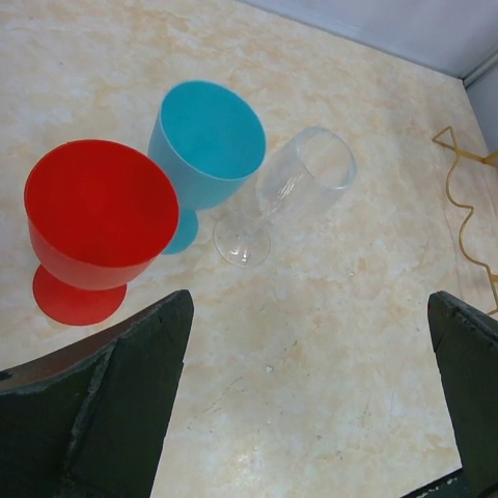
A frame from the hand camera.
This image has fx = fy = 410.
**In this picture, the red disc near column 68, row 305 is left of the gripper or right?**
Left.

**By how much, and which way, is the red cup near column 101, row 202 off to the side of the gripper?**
14.7 centimeters to the left.

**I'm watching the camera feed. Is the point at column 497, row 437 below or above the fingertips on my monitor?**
Below.

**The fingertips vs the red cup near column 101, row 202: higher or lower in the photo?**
Lower.

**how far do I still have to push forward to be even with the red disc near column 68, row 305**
10.3 centimeters.

